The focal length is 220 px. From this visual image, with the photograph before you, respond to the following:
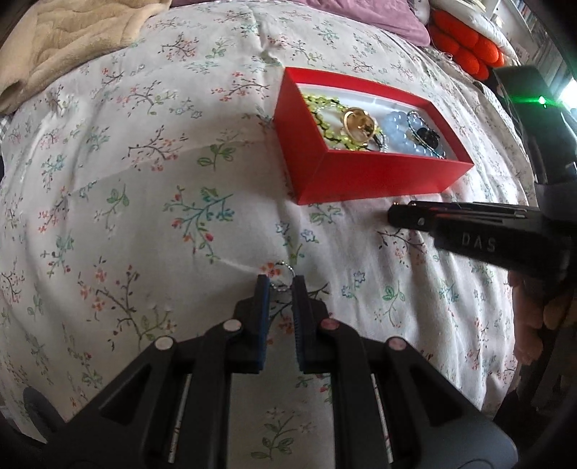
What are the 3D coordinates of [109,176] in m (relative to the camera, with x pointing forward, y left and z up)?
(0.136, 0.136, 0.041)

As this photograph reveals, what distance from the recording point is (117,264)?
11.6cm

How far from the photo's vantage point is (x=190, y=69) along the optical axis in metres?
0.192

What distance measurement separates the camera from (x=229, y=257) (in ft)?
0.423

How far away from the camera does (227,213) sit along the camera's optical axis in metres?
0.138

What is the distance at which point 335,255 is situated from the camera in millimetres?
145

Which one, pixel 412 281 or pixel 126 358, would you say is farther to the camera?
pixel 412 281

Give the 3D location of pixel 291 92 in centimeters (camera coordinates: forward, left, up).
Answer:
(13.6, -0.9, 9.5)

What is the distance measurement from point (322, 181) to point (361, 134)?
0.180ft

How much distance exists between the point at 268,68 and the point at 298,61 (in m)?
0.058

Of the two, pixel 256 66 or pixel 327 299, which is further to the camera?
pixel 256 66

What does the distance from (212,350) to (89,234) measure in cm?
13.6

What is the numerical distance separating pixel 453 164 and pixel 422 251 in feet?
0.266

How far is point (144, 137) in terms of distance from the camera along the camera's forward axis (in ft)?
0.499

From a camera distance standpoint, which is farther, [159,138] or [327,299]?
[159,138]

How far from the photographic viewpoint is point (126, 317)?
105mm

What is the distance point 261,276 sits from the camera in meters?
0.117

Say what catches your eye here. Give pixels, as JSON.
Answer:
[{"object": "small silver ring", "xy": [283, 275]}, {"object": "green light", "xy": [541, 100]}]
